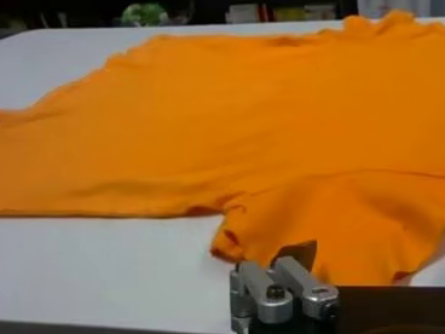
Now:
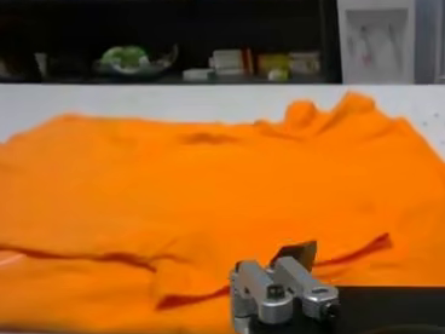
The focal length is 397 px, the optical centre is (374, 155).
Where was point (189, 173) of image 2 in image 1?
[267, 86]
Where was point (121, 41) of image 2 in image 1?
[139, 0]
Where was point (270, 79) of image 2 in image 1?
hidden
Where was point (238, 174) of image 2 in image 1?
[309, 85]
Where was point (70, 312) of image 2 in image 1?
[214, 170]
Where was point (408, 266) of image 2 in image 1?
out of view
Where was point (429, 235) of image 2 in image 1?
out of view
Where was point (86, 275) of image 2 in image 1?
[214, 150]
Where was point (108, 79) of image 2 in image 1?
hidden
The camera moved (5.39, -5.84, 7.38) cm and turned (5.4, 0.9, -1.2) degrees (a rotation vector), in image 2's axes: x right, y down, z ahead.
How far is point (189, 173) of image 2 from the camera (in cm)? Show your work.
In image 1: (267, 86)
Lens distortion: small
Corrected for the turn = (267, 86) rotated by (-5.4, -0.9, 1.2) degrees = (263, 122)
Shift in x = 263 − 189 = 74 px
Pixels from centre = 263 − 374 = -111 px
Depth = (focal length × move right − pixels from centre × move ahead) / shift = (397 × 5.39 − (-111) × 7.38) / 74 = (2139.83 − (-819.18)) / 74 = 2959.01 / 74 = 40.0 cm
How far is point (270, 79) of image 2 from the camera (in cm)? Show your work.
In image 1: hidden, so can't triangulate
Depth ≈ 180.3 cm
